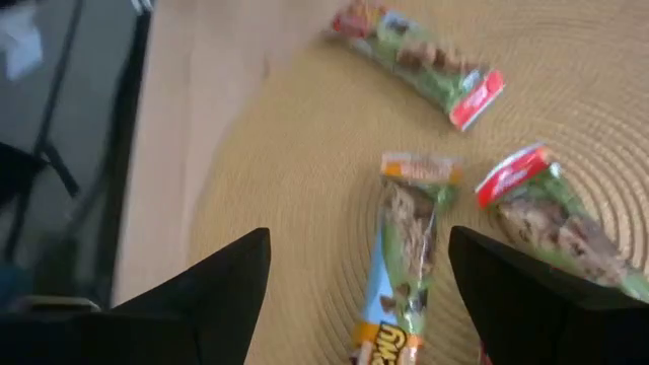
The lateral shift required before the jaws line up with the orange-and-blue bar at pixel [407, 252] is 2.9 cm to the right.
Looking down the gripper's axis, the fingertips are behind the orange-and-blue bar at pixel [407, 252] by 4.6 cm.
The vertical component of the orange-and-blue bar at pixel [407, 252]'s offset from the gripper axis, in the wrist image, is 3.5 cm down.
